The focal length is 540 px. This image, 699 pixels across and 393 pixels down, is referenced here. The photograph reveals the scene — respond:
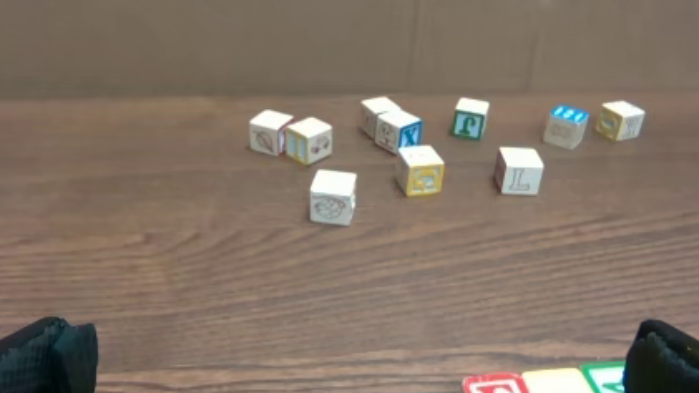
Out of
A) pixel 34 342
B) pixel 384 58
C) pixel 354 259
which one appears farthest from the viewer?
pixel 384 58

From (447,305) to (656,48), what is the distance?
0.49 m

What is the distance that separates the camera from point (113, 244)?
38.0 cm

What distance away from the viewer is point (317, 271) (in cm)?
36.6

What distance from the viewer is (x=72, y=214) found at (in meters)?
0.41

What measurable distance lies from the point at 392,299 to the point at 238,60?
1.186 ft

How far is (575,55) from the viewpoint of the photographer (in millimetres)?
630

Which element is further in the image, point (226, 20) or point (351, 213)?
point (226, 20)

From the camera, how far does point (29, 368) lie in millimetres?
80

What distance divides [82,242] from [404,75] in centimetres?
39.1

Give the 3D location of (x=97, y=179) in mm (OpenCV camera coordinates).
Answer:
(-213, -14, 450)

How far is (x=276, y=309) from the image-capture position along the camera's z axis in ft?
1.10

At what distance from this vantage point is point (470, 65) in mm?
623

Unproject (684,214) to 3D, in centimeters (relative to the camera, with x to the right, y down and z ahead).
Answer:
(27.2, 1.4, 44.1)

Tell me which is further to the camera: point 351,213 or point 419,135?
point 419,135

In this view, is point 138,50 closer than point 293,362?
No

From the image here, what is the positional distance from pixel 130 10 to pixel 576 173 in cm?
47.5

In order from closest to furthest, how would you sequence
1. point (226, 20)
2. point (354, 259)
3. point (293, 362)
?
point (293, 362) → point (354, 259) → point (226, 20)

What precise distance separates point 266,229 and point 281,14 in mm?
278

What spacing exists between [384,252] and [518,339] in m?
0.11

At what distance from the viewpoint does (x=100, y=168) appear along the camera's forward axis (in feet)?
1.53

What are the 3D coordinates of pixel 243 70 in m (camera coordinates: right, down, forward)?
(-0.121, -0.143, 0.601)

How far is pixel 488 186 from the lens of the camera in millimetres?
464
